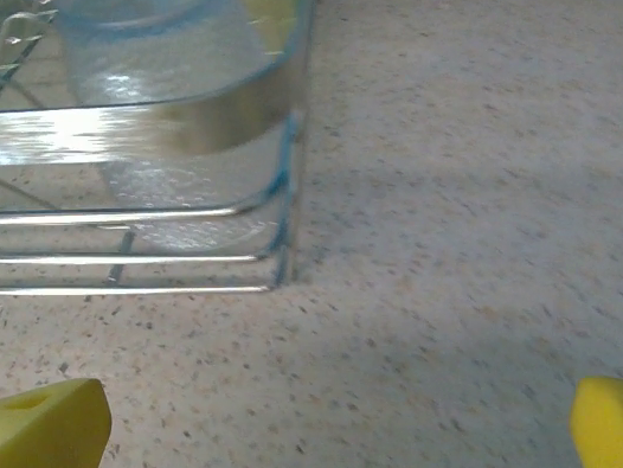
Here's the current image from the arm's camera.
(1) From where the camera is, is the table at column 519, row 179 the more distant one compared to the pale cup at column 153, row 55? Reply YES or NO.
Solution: YES
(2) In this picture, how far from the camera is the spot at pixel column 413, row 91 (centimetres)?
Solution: Approx. 26.1 cm
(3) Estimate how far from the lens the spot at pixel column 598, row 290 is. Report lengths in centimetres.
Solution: Approx. 17.5 cm
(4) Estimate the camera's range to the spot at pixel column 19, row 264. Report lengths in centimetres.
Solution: Approx. 21.8 cm
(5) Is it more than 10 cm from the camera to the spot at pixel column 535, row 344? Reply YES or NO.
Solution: YES
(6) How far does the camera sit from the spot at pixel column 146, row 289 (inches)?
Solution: Approx. 7.9 in
